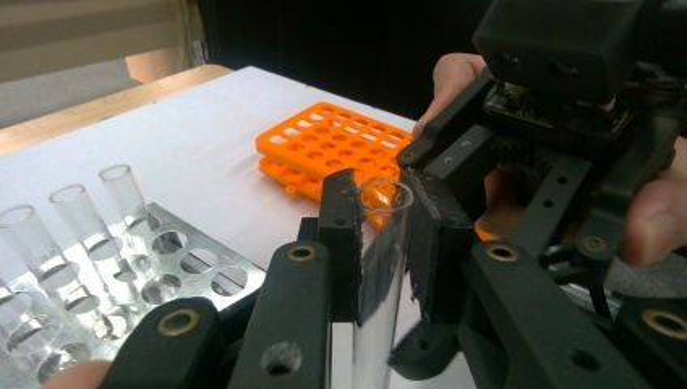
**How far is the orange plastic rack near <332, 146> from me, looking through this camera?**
35.5 cm

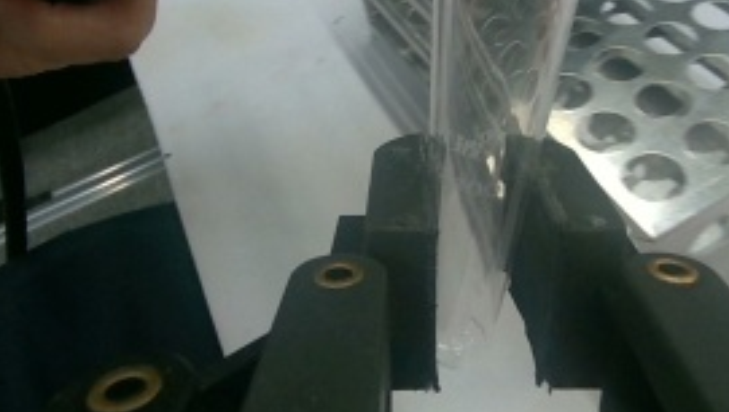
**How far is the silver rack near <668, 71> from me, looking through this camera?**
19.1 cm

